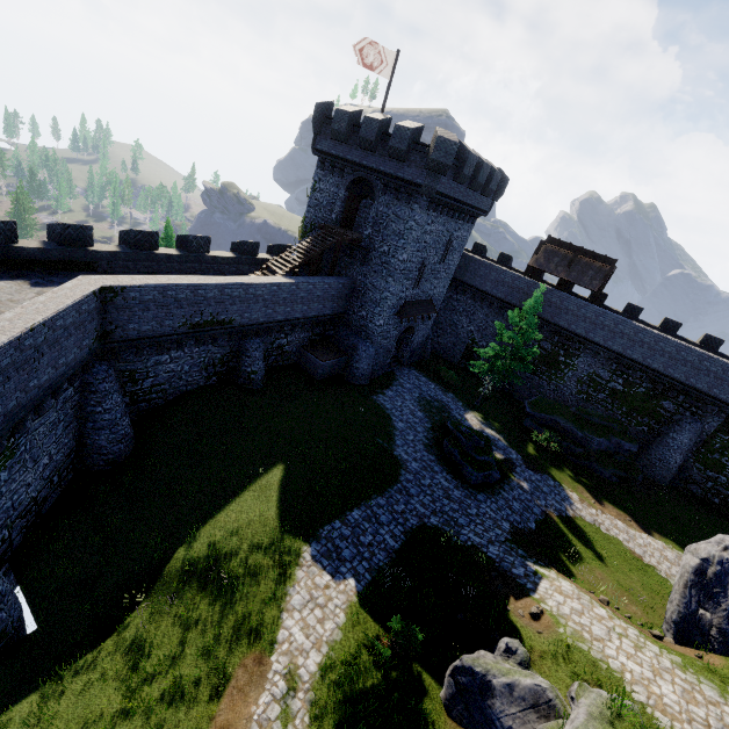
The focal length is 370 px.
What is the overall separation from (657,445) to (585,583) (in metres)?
18.2

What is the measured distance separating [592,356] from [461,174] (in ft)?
63.5

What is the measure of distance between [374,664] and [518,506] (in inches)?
494

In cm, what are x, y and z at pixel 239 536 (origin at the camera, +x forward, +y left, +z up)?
(1503, 505, -697)

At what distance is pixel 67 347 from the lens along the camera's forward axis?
1339 centimetres

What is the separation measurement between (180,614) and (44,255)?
15.7m

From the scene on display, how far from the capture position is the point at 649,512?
999 inches

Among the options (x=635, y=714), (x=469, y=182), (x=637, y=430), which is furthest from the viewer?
(x=637, y=430)

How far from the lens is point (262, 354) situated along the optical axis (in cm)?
2356

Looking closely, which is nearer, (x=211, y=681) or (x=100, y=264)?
(x=211, y=681)

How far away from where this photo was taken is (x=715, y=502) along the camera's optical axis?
28.8m

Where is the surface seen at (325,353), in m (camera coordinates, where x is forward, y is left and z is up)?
(27.83, 2.90, 0.85)

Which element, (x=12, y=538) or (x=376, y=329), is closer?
(x=12, y=538)

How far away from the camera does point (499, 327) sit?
28449mm

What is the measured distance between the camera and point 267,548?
14741 mm

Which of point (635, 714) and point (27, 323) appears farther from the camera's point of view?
point (27, 323)

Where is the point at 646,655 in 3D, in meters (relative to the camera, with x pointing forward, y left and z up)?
(11.91, -9.09, -9.37)

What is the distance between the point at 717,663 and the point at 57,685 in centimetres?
2113

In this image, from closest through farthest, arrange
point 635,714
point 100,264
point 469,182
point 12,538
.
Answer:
point 635,714
point 12,538
point 100,264
point 469,182

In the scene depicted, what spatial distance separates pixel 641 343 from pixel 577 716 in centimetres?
2819

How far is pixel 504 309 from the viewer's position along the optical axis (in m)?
35.5

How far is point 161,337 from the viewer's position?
59.5ft

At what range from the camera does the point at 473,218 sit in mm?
30486
